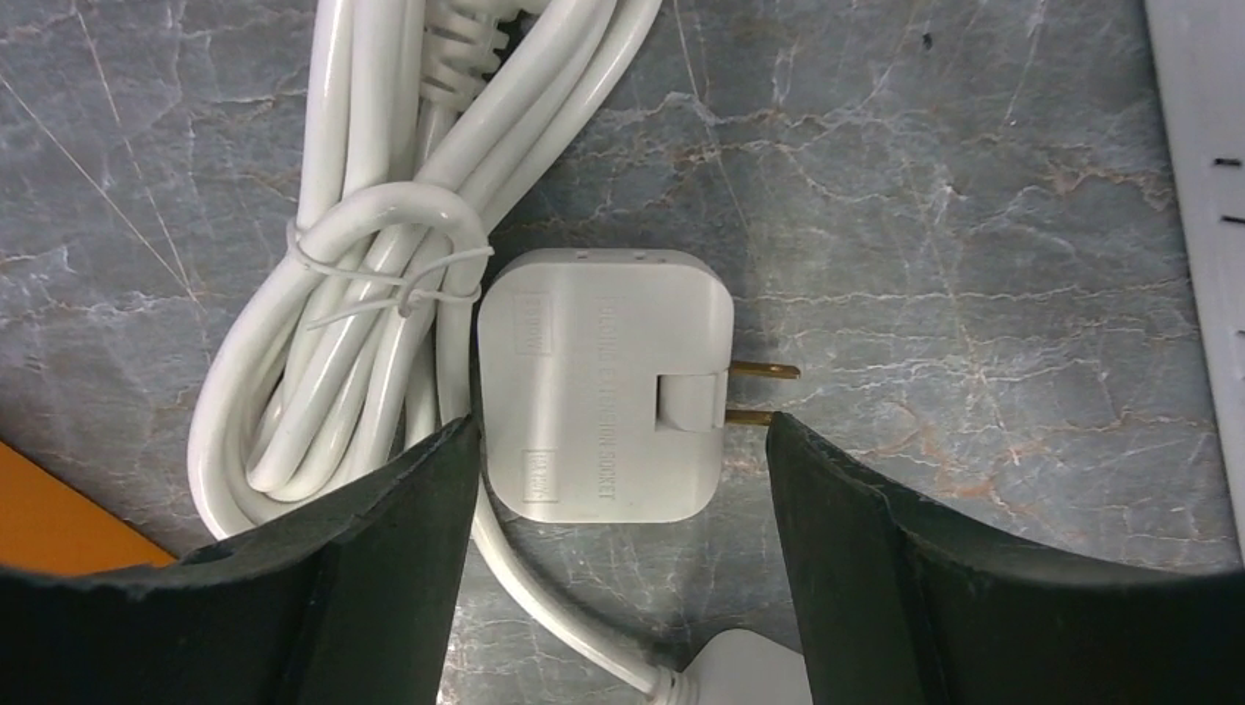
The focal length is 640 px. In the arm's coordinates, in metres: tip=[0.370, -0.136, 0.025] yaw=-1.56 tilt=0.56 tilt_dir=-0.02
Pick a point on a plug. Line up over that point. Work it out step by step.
Plug: at (607, 322)
Going straight down, the gripper lands at: (624, 433)
Offset right in the image ~ -0.004 m
Offset up in the image ~ 0.027 m
Image right, in the arm's axes = (cos(yaw), sin(yaw)) = (cos(-1.56), sin(-1.56)) = (0.011, -1.000)
Image up, in the arm's axes = (-sin(yaw), cos(yaw)) = (1.000, 0.011)
Move = offset right * image right + offset up * image up = -0.004 * (0.011, -1.000) + 0.027 * (1.000, 0.011) = (0.027, 0.004) m
Goal = tip + move = (0.370, -0.136) + (0.027, 0.004) = (0.397, -0.132) m
Length of the move = sqrt(0.027**2 + 0.004**2) = 0.027 m
Lined up before moving (within 0.02 m)? 0.027 >= 0.02, so no
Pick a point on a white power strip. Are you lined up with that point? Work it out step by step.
White power strip: at (1207, 135)
Going straight down, the gripper lands at: (624, 433)
Offset right in the image ~ 0.120 m
Offset up in the image ~ 0.067 m
Image right, in the arm's axes = (cos(yaw), sin(yaw)) = (cos(-1.56), sin(-1.56)) = (0.011, -1.000)
Image up, in the arm's axes = (-sin(yaw), cos(yaw)) = (1.000, 0.011)
Move = offset right * image right + offset up * image up = 0.120 * (0.011, -1.000) + 0.067 * (1.000, 0.011) = (0.068, -0.119) m
Goal = tip + move = (0.370, -0.136) + (0.068, -0.119) = (0.438, -0.255) m
Length of the move = sqrt(0.068**2 + (-0.119)**2) = 0.137 m
Lined up (within 0.02 m)? 0.137 >= 0.02, so no
